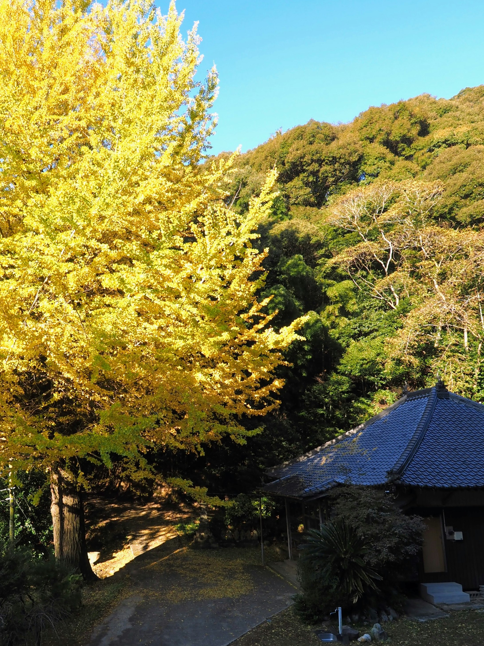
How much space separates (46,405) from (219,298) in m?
3.39

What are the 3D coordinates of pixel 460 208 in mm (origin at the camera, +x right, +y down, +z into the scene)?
(11819, -6191, 29701)

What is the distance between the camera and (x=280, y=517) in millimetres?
16506

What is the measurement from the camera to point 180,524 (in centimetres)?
1733

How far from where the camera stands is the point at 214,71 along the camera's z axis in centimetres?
932

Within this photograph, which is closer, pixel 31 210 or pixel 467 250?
pixel 31 210

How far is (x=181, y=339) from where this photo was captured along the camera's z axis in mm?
6874

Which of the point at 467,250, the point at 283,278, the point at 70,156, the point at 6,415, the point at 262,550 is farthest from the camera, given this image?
the point at 467,250

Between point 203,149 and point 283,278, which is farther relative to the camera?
point 283,278

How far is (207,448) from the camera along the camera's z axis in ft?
57.3

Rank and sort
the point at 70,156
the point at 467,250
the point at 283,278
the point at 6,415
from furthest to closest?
the point at 467,250
the point at 283,278
the point at 70,156
the point at 6,415

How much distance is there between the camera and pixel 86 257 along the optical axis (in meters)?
7.53

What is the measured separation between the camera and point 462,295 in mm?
24844

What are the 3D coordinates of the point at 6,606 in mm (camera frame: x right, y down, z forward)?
(-3407, 4110, 6392)

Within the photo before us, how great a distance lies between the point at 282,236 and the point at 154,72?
16.0 m

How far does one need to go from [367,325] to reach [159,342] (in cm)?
1936

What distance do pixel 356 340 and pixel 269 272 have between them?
773 centimetres

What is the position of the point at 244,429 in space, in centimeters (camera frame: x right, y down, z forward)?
(0, 201, 910)

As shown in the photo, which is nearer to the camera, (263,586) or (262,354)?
(262,354)

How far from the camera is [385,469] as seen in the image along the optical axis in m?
11.1

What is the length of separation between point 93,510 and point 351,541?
13377 mm

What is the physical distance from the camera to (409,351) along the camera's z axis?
23.2m

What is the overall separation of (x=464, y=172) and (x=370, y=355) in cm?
1408
